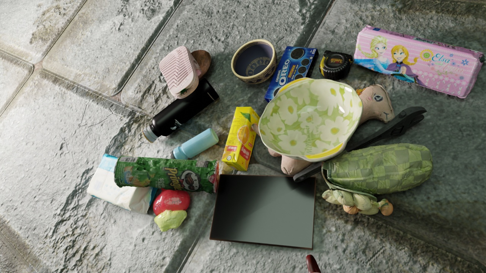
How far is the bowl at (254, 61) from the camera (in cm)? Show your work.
Edges: (231, 61), (277, 61)
True size ≈ 11.2 cm
Apparent size = 277 - 231 = 46 px
Focal length ≈ 350 px
Distance = focal length * true size / apparent size = 350 * 11.2 / 46 = 85.2 cm
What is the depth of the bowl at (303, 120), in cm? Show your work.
Edges: (259, 120), (359, 120)
True size ≈ 18.6 cm
Apparent size = 359 - 259 = 100 px
Distance = focal length * true size / apparent size = 350 * 18.6 / 100 = 65.1 cm
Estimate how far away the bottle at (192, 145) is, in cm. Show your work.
Edges: (171, 158), (215, 132)
True size ≈ 12.3 cm
Apparent size = sqrt((215 - 171)^2 + (158 - 132)^2) = 51 px
Distance = focal length * true size / apparent size = 350 * 12.3 / 51 = 84.4 cm
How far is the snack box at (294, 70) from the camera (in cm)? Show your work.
Edges: (294, 46), (268, 102)
True size ≈ 14.3 cm
Apparent size = sqrt((294 - 268)^2 + (102 - 46)^2) = 62 px
Distance = focal length * true size / apparent size = 350 * 14.3 / 62 = 80.7 cm
